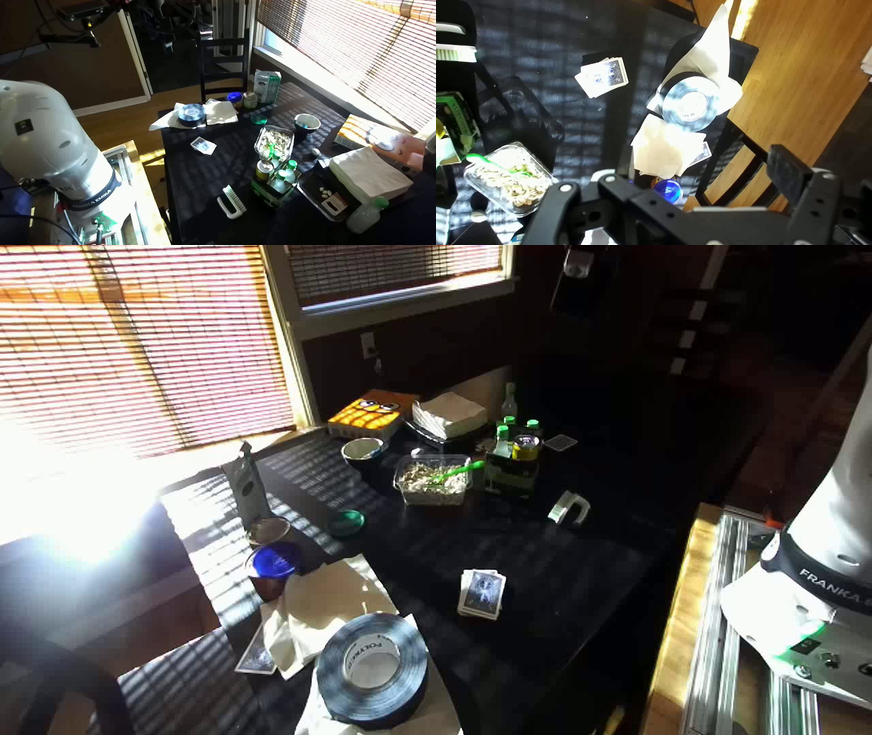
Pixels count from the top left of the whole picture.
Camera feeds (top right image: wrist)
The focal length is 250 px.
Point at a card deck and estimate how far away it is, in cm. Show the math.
Position in the image: (602, 76)
Opposite edges: (580, 85), (625, 69)
Apparent size = sqrt((625 - 580)^2 + (85 - 69)^2) = 48 px
Physical size ≈ 11.0 cm
Depth = focal length * physical size / apparent size = 250 * 11.0 / 48 = 57.3 cm
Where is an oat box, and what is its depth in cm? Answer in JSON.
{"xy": [512, 178], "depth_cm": 60.4}
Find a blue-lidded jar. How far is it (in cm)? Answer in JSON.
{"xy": [668, 190], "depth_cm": 73.6}
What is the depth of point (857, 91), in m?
1.846
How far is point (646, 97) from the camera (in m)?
0.638
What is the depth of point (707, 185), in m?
1.373
